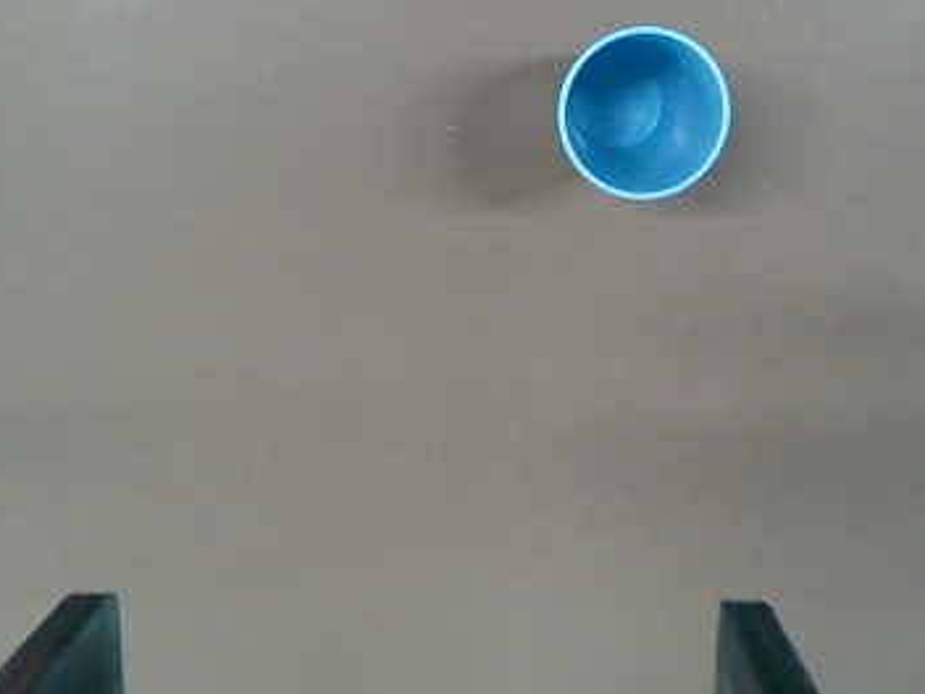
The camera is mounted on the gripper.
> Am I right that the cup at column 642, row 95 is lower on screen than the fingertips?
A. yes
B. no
B
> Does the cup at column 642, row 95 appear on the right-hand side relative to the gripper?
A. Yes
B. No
A
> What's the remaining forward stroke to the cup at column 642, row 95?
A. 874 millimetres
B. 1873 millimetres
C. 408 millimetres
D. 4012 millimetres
C
